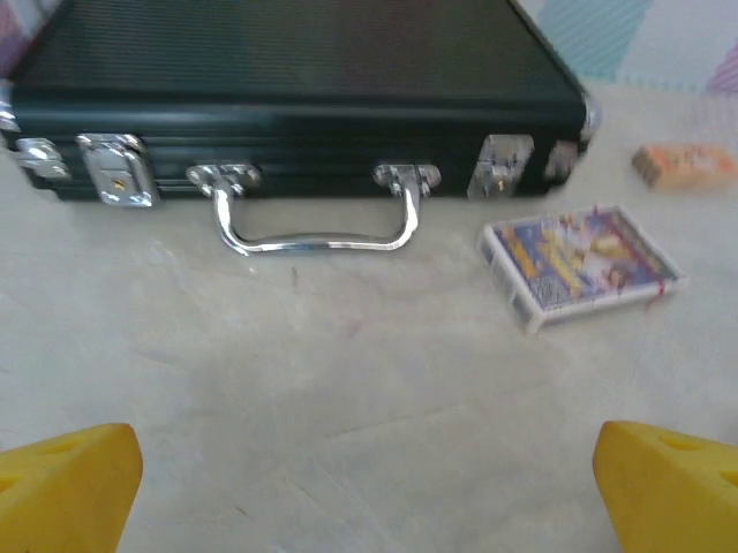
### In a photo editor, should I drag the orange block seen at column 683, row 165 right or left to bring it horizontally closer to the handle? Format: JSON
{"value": "left"}

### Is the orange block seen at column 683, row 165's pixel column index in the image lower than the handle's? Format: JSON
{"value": "no"}

